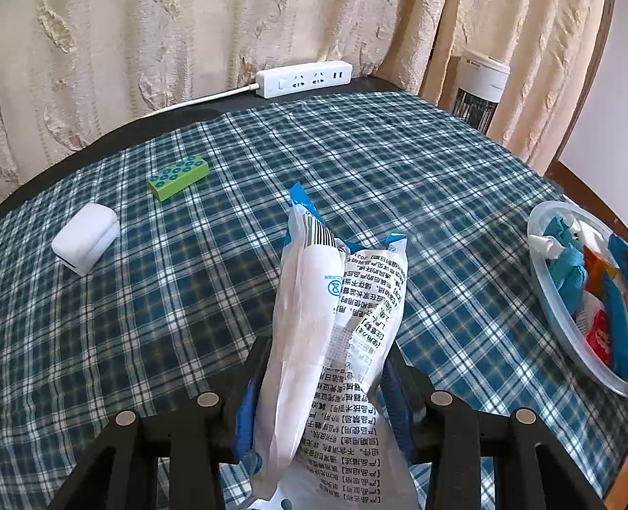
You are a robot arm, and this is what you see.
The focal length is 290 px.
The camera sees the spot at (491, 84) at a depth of 470 millimetres.
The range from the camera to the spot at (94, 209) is 205 millimetres.
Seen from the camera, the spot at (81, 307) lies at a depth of 175 millimetres.
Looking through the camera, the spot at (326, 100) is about 421 millimetres away.
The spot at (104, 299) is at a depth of 182 millimetres.
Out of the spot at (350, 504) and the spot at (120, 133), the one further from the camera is the spot at (120, 133).
